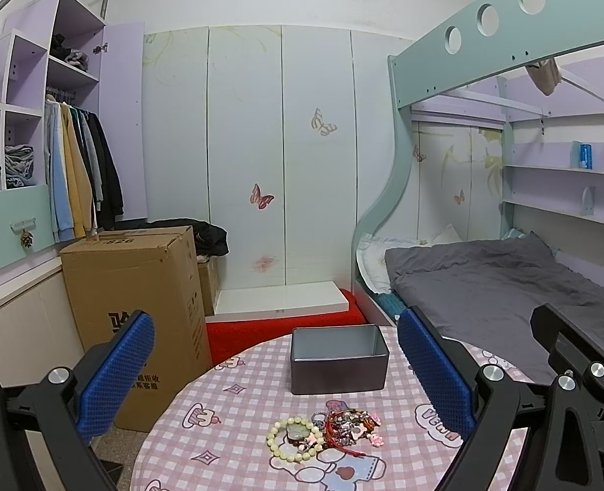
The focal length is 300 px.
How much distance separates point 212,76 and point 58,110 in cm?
80.9

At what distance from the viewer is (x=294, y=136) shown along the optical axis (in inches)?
59.02

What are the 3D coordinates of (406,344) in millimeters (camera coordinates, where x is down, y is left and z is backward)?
(37, -40, -106)

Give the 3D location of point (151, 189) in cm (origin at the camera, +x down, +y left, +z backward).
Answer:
(-28.4, 78.3, -144.5)

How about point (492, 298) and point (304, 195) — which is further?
point (304, 195)

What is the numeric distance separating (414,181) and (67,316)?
179.1cm

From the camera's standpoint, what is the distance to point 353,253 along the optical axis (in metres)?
1.70

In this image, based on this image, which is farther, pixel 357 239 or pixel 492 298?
pixel 357 239

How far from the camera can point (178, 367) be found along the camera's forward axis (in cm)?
94.5

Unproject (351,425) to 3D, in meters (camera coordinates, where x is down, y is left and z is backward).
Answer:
(0.227, -0.066, -0.335)

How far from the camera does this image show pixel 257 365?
49.0cm

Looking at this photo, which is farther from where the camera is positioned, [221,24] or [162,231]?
[221,24]

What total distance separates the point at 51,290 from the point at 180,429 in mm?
795

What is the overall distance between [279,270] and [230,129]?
791 mm

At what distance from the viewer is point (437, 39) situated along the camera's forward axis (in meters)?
0.97

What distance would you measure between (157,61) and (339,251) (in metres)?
1.45

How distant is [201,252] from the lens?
1296mm

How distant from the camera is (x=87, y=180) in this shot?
1.01 m

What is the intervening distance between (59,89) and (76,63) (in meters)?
0.18

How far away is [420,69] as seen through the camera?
117.8 cm

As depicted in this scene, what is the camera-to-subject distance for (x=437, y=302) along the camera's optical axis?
1102 mm
